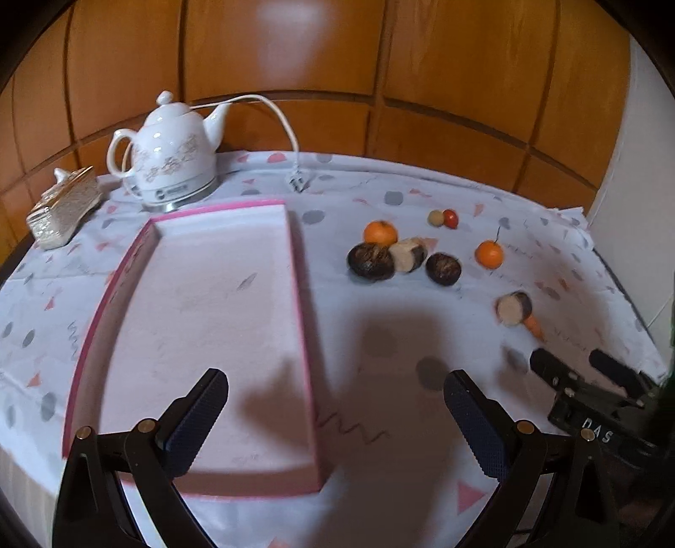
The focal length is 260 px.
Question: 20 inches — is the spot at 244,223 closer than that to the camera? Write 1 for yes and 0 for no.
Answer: 1

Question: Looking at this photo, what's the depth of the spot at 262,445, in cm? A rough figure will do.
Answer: Roughly 14 centimetres.

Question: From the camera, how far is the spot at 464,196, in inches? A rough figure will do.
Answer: Its depth is about 18 inches.

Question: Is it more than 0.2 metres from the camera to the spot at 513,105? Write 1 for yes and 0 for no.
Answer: 1

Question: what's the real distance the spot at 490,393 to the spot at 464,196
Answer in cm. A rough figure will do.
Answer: About 43 centimetres apart.

